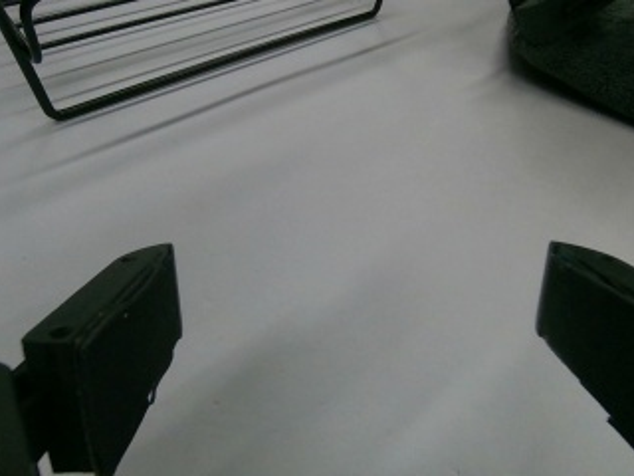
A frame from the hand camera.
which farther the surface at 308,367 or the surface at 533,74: The surface at 533,74
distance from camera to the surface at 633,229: 185 millimetres
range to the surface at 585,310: 80 millimetres
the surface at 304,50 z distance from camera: 235 millimetres
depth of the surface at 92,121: 183 millimetres
